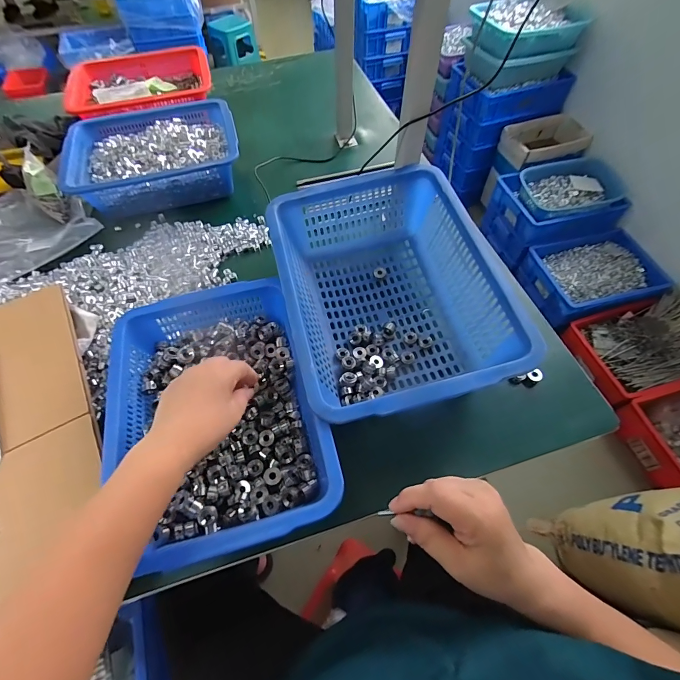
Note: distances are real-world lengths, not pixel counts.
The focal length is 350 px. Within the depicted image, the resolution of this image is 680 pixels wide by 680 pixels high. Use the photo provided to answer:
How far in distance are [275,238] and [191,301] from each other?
146 mm

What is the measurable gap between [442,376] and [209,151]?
0.608 meters

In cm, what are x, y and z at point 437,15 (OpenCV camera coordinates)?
(11.0, -36.6, 39.9)

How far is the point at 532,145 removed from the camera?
5.228ft

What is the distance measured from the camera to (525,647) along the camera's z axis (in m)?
0.252

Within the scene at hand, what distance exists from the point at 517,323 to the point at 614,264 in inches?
55.07

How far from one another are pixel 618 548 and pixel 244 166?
48.82 inches

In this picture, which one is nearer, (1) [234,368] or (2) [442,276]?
(1) [234,368]

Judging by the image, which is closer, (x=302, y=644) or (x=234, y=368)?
(x=234, y=368)

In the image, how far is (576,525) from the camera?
98.8 cm

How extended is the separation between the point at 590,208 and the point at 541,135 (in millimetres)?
640

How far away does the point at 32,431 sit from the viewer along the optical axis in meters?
0.418

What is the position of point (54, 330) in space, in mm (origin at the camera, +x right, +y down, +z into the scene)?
(-407, -13, 505)

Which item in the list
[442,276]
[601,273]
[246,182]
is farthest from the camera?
[601,273]

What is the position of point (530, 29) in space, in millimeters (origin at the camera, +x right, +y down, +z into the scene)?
(772, -1256, 1434)

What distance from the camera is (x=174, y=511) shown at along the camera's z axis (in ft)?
1.231

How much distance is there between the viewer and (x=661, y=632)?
0.729m

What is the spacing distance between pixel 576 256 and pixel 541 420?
1301 mm

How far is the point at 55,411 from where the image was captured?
0.431 m

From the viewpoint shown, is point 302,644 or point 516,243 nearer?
point 302,644

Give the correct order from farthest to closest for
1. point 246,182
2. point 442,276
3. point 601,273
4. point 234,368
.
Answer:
point 601,273 > point 246,182 > point 442,276 > point 234,368

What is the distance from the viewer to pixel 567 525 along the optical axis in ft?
3.327

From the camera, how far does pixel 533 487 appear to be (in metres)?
1.266
